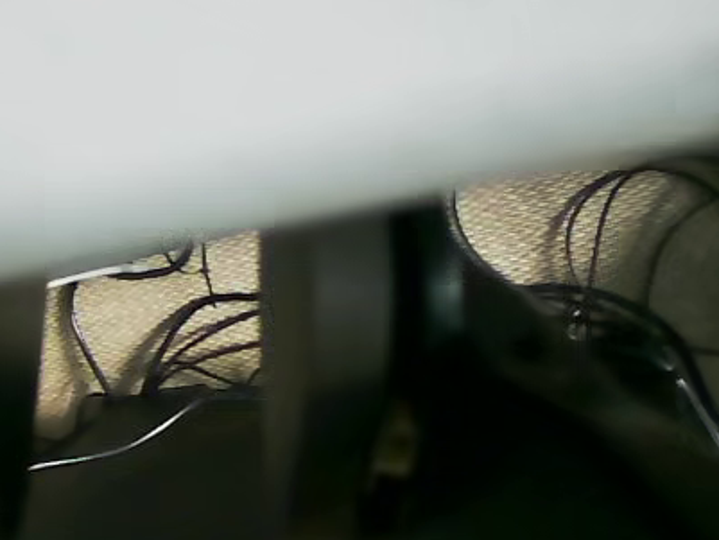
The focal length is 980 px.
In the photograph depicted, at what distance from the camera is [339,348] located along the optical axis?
8.8cm

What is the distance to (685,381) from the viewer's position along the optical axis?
0.82m

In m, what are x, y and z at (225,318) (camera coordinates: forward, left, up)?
(0.875, 0.124, -0.044)

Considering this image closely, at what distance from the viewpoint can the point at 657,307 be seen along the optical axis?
0.82 meters

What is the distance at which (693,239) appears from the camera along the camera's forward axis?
0.80 m

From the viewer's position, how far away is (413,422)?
0.09 meters

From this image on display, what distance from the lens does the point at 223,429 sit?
774 millimetres

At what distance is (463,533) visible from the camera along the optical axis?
91mm

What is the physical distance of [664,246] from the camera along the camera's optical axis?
31.70 inches

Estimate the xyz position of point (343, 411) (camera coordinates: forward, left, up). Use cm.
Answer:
(9.1, 0.2, -1.3)

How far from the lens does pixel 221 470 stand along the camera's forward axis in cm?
69.9
